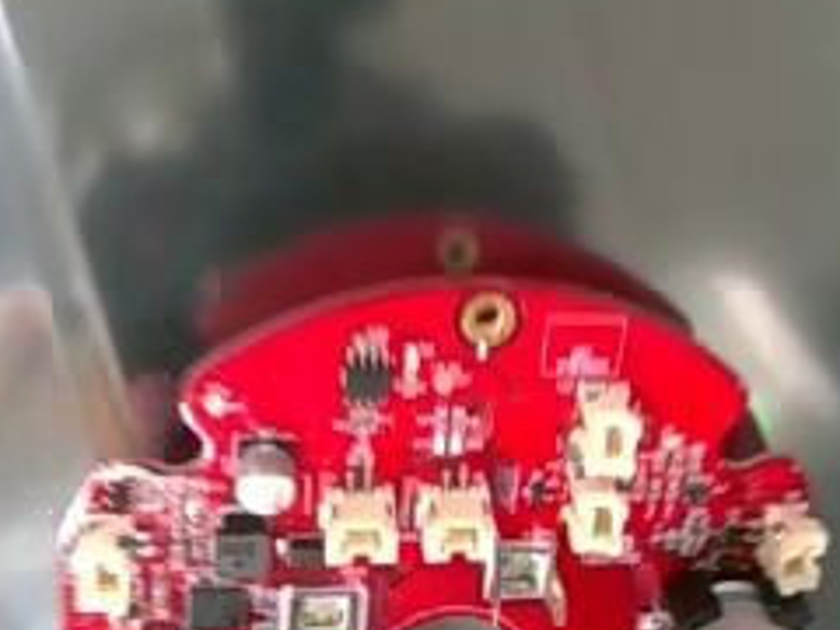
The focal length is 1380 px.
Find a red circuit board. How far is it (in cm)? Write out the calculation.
Pixel: (491, 386)
Opposite edges: (64, 579), (670, 579)
Size in pixels = 670 - 64 = 606 px
Actual size ≈ 7.1 cm
Depth = focal length · actual size / size in pixels = 1380 · 7.1 / 606 = 16.2 cm
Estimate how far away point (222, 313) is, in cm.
16.5
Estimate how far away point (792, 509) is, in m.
0.172
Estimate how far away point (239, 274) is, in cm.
16.4
